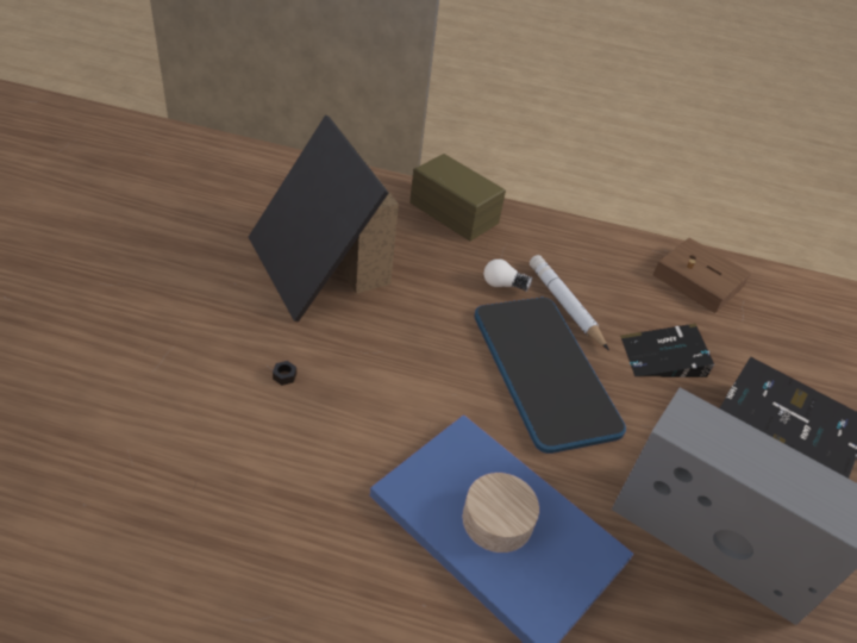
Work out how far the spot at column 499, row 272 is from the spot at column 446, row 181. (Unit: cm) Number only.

11

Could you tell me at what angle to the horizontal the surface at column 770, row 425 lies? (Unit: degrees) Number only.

0

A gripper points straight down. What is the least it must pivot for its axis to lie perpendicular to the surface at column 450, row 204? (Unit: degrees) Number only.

90

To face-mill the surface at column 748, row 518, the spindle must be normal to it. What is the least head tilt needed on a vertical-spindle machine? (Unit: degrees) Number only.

90

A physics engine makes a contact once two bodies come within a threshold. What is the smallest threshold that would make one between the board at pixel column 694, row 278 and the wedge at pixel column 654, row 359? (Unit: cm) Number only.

5

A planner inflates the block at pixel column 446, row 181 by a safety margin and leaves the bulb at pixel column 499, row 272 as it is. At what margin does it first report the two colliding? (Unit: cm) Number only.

5

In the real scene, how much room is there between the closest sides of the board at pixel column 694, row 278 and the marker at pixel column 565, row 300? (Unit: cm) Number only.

10

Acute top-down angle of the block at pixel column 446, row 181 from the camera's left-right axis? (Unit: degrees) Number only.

43

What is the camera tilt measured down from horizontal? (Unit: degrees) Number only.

44

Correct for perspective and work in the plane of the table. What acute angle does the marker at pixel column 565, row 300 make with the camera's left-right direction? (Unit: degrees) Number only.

65

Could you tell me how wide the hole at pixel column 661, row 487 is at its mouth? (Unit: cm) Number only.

1

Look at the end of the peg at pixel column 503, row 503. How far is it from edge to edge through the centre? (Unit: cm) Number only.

5

